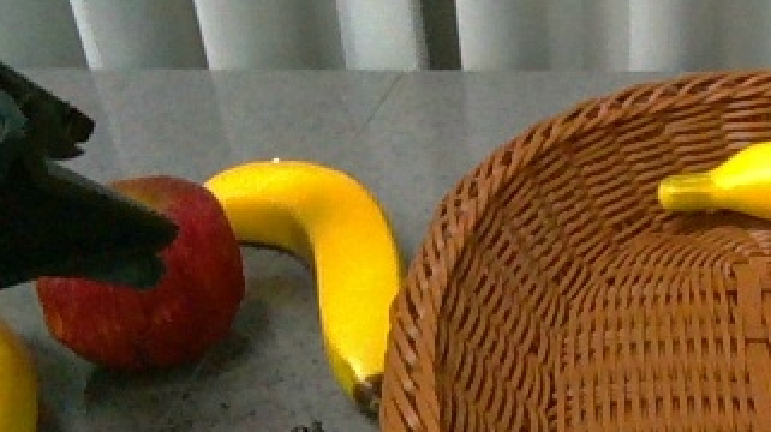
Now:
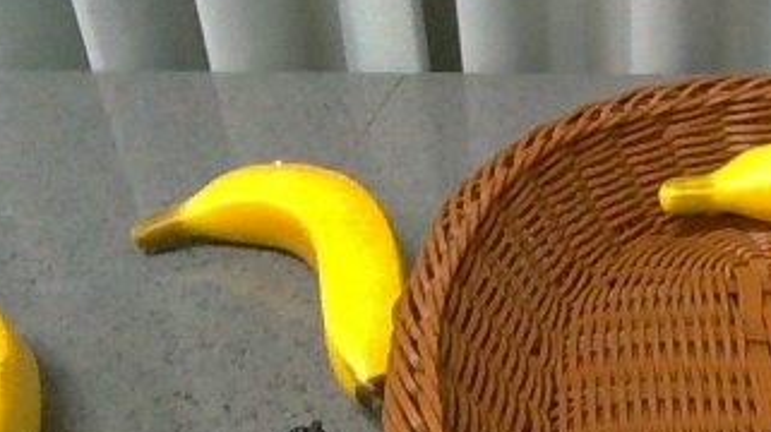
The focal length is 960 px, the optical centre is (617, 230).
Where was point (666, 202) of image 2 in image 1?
[665, 200]
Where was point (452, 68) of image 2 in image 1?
[451, 66]
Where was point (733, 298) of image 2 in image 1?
[732, 296]
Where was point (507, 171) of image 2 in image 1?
[506, 169]
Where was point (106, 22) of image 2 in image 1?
[104, 21]
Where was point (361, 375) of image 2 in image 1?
[359, 374]
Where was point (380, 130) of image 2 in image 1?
[379, 129]
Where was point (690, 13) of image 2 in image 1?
[689, 10]
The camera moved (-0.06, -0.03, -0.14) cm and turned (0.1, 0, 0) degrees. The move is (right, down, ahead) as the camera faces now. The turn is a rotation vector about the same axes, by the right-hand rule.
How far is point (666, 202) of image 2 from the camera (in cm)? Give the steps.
Match in image 1: (665, 200)
Lens distortion: small
Corrected for the turn = (665, 200) rotated by (-0.1, 0, 0) degrees = (665, 202)
Parallax in x = 665 - 666 = -1 px, too small to triangulate
Estimated depth ≈ 40.9 cm
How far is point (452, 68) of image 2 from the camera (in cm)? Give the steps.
Match in image 1: (451, 66)
Lens distortion: small
Corrected for the turn = (451, 66) rotated by (-0.1, 0, 0) degrees = (451, 68)
Parallax in x = 451 - 452 = -1 px, too small to triangulate
Estimated depth ≈ 65.7 cm
